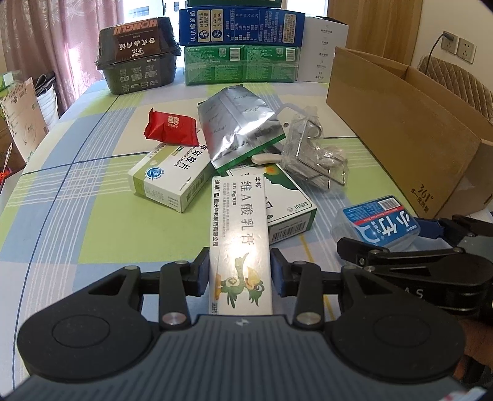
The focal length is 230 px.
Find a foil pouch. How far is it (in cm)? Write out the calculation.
Position in the image: (238, 127)
Edge pixels: (205, 140), (267, 106)
Size in pixels = √((267 − 205)² + (140 − 106)²) = 71 px
Physical size ≈ 7.7 cm
Distance = focal length × physical size ÷ size in pixels = 230 × 7.7 ÷ 71 = 24.9 cm
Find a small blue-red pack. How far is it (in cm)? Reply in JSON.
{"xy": [380, 221], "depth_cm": 17.5}
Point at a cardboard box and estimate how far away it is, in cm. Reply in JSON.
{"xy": [432, 142], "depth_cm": 18.2}
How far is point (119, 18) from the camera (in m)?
0.891
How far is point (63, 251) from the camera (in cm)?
17.5
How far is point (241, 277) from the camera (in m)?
0.126
